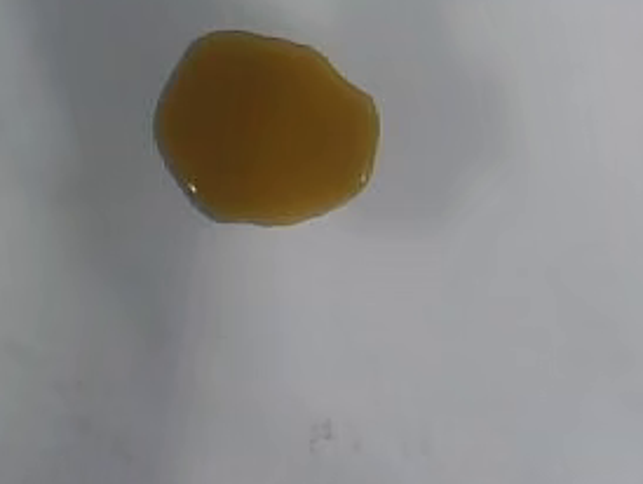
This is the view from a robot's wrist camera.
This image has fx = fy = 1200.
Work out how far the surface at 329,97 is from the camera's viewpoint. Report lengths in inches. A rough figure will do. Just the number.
12
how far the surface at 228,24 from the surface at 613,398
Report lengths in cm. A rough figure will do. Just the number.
13
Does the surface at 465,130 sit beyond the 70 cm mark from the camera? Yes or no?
no
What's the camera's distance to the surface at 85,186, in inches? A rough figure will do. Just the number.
13
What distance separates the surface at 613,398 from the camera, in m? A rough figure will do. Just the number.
0.29
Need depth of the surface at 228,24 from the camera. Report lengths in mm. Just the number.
315
